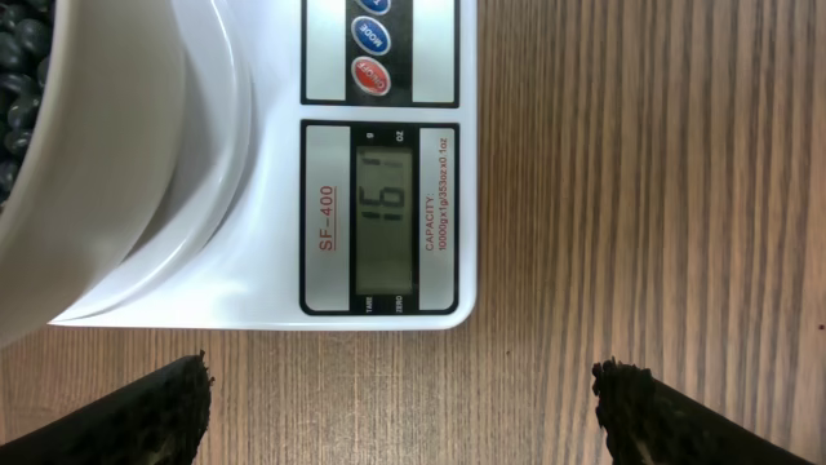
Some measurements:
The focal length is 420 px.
How much reach is still needed along the approach axis to get level with the scale at (311, 233)?
Answer:
About 6.0 cm.
Which way is the display at (382, 162), left or right of the gripper jaws?
Answer:
Left.
Operator check: the scale at (311, 233) left or right of TCP?
Answer:
Left.
Need to align with the bowl at (98, 165): what's my horizontal and vertical correction?
Answer:
5.9 cm left; 4.9 cm up.
